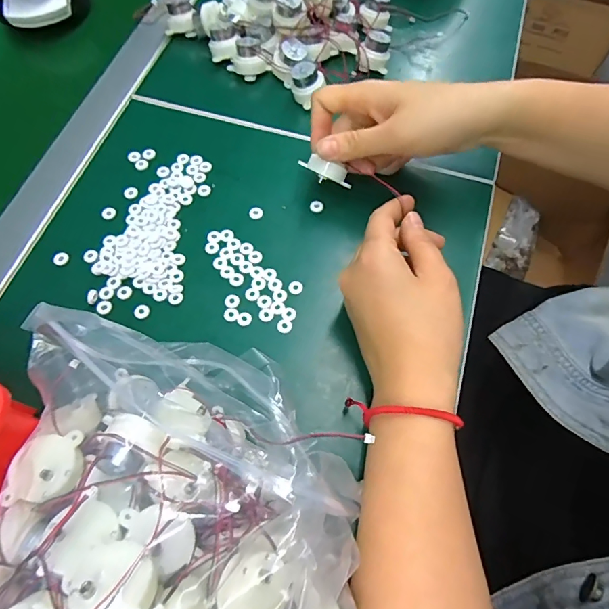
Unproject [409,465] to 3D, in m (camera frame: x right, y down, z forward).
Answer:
(0.055, 0.083, 0.228)

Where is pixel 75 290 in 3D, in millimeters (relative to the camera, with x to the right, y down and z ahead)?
(-175, -11, 336)

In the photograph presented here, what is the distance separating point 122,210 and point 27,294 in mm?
98

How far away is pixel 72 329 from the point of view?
25.4 centimetres

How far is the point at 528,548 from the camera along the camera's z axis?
35.8cm

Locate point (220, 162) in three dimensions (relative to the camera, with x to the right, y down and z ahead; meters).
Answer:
(-0.074, -0.126, 0.390)

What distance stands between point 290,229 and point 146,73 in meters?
0.231

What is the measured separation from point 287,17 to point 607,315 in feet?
1.276

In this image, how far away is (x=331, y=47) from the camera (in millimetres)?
430

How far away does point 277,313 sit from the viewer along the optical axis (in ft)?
1.081

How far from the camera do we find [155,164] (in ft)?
1.268

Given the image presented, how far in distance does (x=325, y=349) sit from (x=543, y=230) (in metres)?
0.999

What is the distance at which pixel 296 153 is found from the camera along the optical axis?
397mm

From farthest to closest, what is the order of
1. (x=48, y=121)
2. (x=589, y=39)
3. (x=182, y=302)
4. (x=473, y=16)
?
(x=589, y=39) → (x=48, y=121) → (x=473, y=16) → (x=182, y=302)

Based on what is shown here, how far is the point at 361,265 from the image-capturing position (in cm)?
27.3

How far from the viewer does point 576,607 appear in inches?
9.48

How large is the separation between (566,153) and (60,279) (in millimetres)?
397

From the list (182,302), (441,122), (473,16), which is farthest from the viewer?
(473,16)

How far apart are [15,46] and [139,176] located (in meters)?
0.251

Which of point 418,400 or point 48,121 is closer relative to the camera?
point 418,400

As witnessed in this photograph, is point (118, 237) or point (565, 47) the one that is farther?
point (565, 47)

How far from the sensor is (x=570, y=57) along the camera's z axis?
121.3 cm

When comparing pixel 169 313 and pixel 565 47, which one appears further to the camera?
pixel 565 47
